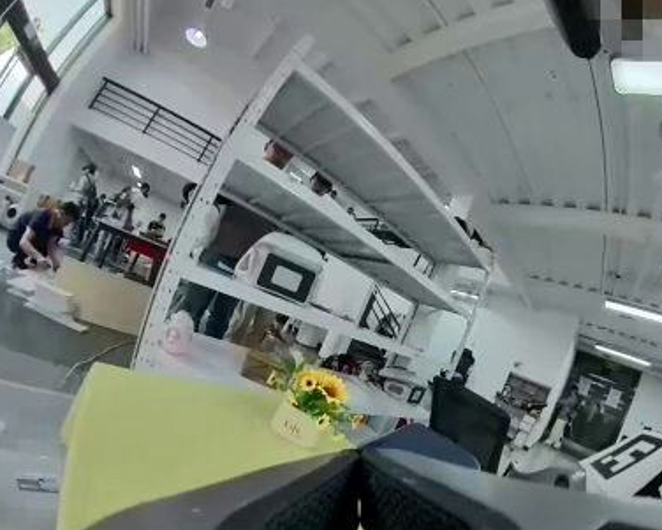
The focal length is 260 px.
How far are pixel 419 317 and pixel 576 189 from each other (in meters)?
1.886

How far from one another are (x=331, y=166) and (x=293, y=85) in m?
0.600

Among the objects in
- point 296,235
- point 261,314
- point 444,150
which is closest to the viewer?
point 296,235

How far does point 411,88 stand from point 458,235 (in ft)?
3.929

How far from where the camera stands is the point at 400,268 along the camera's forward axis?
1371mm

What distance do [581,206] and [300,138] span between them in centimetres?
258.3

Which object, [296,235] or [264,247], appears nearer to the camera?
[264,247]

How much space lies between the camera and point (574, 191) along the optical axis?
6.190 ft

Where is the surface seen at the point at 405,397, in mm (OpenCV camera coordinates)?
(547, 954, 1726)

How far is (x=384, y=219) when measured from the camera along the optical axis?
2.006m

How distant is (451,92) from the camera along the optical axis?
1.807 metres

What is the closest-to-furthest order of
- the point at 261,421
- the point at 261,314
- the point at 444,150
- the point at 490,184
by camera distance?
the point at 261,421, the point at 261,314, the point at 444,150, the point at 490,184

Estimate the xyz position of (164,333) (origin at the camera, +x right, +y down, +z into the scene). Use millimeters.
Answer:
(-661, 246, 940)

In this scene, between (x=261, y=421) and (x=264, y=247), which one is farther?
(x=264, y=247)

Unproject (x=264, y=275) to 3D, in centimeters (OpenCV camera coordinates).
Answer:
(-26.9, 3.9, 107.9)

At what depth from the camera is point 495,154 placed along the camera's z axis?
2.134 meters

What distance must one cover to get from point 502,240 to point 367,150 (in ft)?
8.848

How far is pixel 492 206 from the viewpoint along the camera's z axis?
107.50 inches

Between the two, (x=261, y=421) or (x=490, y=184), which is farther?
(x=490, y=184)

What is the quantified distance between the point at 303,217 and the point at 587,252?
3.333 meters

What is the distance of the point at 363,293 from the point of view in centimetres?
427.4

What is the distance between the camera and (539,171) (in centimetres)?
198.9

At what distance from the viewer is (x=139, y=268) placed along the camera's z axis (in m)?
3.669
